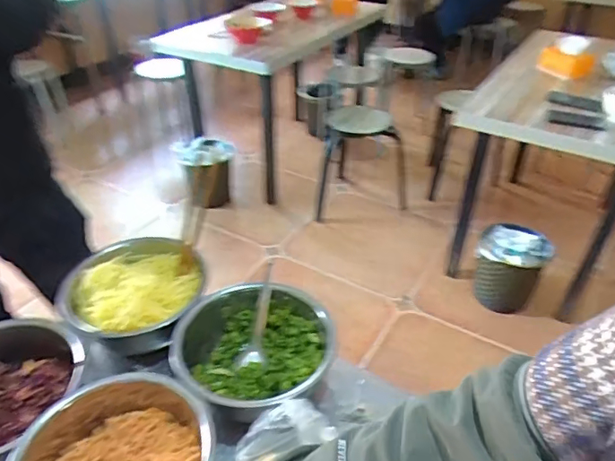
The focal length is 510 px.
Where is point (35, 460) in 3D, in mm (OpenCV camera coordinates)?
(-326, 275, 613)

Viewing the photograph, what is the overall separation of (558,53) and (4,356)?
6.510 ft

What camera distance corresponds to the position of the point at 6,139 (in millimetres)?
978

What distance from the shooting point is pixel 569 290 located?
2.056 meters

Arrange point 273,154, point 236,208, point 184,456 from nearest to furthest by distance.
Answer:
point 184,456, point 236,208, point 273,154

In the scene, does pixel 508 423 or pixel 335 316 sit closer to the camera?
pixel 508 423

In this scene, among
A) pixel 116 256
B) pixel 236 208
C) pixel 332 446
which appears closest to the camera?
pixel 332 446

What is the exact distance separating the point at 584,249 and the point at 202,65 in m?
1.961

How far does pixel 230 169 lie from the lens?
2.526m

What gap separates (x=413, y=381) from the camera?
1.758 m

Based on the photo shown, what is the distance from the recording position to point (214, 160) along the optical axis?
8.233 feet

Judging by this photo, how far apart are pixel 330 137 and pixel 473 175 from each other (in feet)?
2.465

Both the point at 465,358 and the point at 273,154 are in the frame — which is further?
the point at 273,154

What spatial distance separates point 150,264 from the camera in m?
0.802

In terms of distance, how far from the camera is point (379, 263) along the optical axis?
2102mm

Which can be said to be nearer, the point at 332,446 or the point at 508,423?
the point at 508,423

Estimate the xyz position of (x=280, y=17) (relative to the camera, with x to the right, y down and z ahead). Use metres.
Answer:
(-0.124, -0.969, 2.331)

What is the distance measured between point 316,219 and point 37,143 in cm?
152.5

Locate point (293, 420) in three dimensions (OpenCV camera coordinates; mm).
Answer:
(-15, 199, 536)

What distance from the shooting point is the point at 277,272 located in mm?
2161

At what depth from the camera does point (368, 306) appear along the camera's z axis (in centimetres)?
195.2

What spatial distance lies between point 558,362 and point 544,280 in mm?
1894

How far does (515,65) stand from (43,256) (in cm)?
163.3
